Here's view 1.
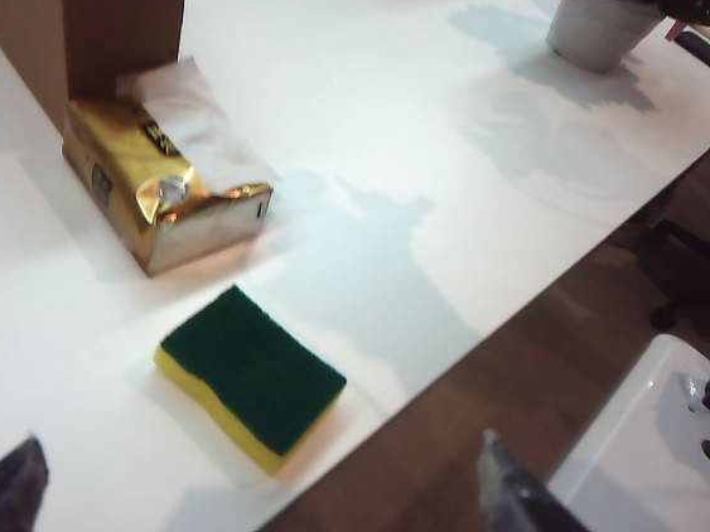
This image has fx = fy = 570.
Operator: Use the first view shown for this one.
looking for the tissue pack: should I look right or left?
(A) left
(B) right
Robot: (A)
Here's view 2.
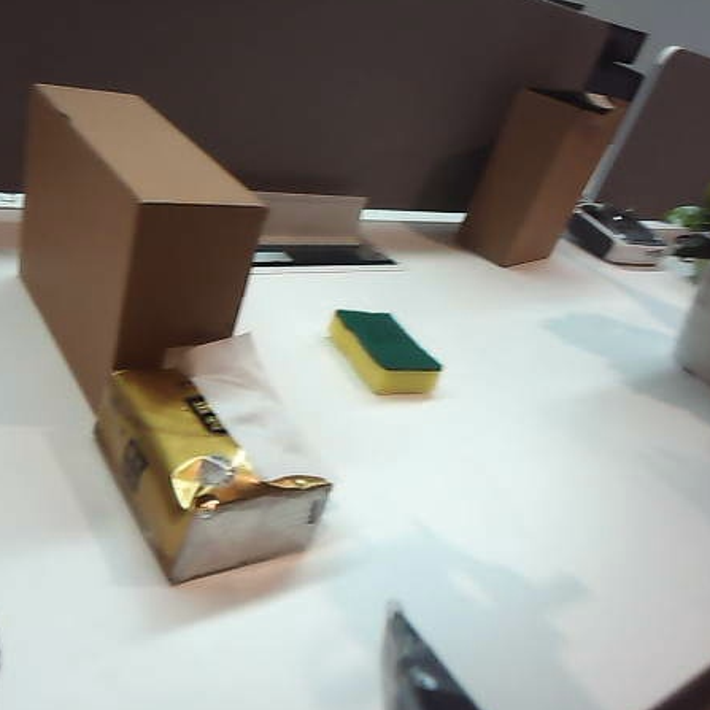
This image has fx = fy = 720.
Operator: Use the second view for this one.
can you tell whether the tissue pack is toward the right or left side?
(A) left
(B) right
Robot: (A)
